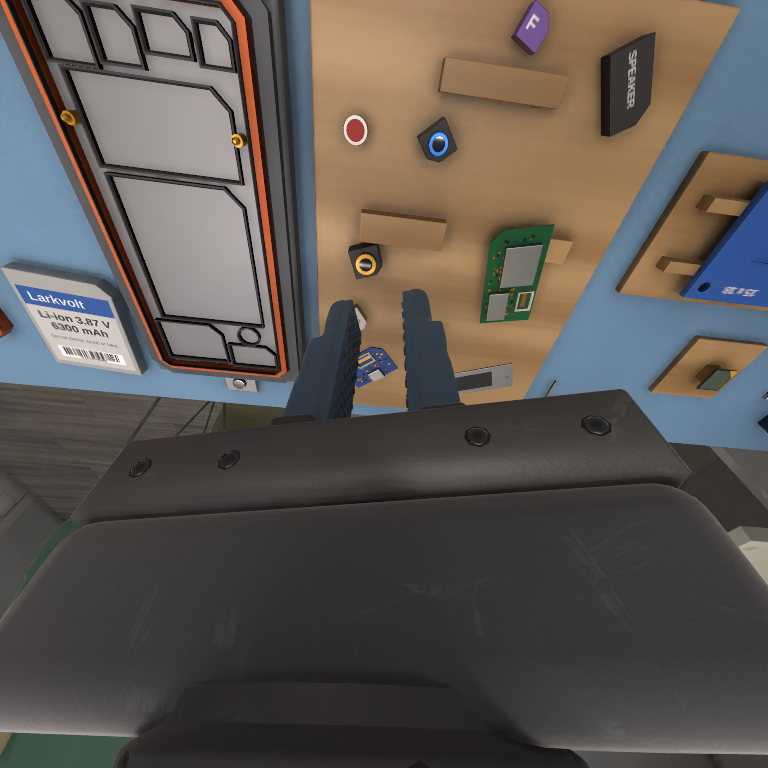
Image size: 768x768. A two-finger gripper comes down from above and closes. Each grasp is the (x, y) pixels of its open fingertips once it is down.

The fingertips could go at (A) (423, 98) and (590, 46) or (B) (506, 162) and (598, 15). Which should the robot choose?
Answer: B

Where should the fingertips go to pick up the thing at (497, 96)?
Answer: [[421, 61], [576, 97]]

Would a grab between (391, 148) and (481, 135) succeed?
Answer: Yes

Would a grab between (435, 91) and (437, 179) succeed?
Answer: No

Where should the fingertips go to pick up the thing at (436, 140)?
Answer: [[386, 107], [481, 169]]

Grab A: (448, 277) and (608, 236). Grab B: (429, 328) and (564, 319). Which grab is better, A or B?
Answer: A

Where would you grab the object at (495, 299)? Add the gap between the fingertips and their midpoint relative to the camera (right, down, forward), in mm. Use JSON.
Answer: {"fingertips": [[461, 268], [586, 258]], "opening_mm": 68, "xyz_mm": [78, -67, 179]}

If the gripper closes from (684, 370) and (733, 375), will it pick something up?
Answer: Yes

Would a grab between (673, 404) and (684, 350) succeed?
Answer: No

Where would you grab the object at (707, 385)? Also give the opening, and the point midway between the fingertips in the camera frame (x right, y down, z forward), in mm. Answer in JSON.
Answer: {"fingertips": [[693, 405], [725, 334]], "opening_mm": 68, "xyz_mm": [231, -8, 229]}

